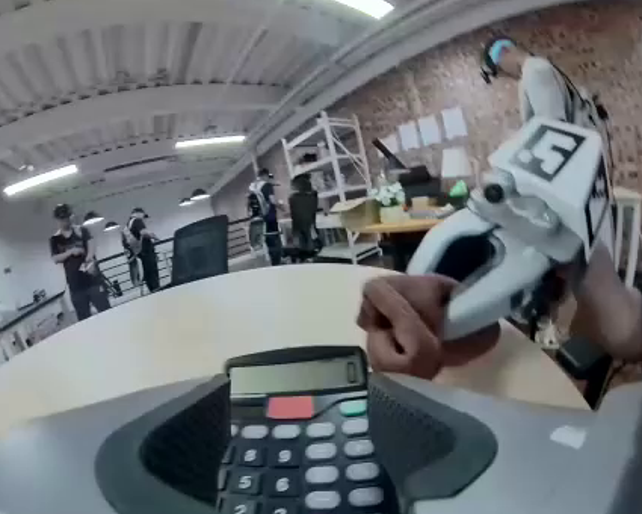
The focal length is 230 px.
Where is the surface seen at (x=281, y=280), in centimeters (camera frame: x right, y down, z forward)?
(-10.0, 6.0, 57.3)

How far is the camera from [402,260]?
1.429 m

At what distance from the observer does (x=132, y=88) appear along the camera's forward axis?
6.535ft

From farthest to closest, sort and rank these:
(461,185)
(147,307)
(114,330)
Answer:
(461,185)
(147,307)
(114,330)

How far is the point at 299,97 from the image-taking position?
328.1 centimetres

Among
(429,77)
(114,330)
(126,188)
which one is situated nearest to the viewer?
(114,330)

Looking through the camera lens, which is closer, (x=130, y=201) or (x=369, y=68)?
(x=369, y=68)

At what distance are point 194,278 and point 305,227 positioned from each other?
1500 millimetres

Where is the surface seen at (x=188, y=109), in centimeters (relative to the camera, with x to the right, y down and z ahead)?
(-183.8, -214.6, 261.3)

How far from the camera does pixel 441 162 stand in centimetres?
238.8

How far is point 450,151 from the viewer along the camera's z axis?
56.10 inches

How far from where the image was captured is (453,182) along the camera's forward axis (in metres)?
2.288

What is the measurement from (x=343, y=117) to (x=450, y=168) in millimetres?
2350

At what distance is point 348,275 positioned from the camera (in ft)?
1.687

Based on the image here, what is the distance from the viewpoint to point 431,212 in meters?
1.079

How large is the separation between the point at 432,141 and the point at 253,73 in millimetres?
2685

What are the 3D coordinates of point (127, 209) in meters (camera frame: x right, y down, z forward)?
(-4.337, -1.141, 4.060)

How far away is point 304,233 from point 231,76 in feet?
7.367

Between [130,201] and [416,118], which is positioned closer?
[416,118]

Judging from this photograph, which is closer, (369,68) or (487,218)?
(487,218)

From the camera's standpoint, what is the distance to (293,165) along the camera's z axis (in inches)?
141.96

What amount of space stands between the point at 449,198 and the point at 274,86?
11.739 feet

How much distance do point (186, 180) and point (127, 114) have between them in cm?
249.9
